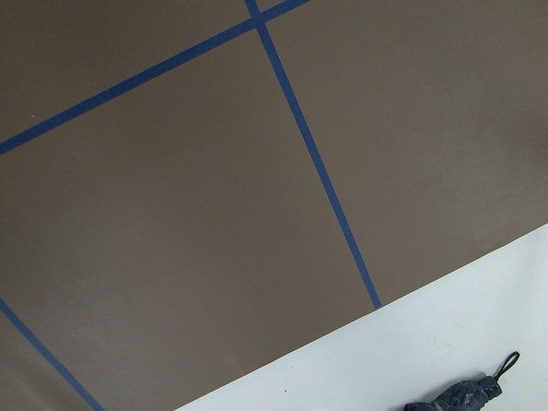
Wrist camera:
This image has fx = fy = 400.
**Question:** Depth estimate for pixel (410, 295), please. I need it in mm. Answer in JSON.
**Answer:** {"estimate_mm": 685}

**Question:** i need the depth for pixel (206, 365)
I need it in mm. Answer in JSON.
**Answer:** {"estimate_mm": 537}

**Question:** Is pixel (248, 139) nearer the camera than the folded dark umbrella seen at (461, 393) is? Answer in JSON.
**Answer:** {"estimate": true}

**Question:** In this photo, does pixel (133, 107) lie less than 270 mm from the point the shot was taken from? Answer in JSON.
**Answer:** {"estimate": false}

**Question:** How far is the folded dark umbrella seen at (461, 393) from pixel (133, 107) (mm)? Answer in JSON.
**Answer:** {"estimate_mm": 760}

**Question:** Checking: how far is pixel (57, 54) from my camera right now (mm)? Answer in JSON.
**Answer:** {"estimate_mm": 378}

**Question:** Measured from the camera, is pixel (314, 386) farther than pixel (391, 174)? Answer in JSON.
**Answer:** {"estimate": true}

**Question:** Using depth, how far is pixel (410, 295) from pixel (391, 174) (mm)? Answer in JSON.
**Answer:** {"estimate_mm": 292}

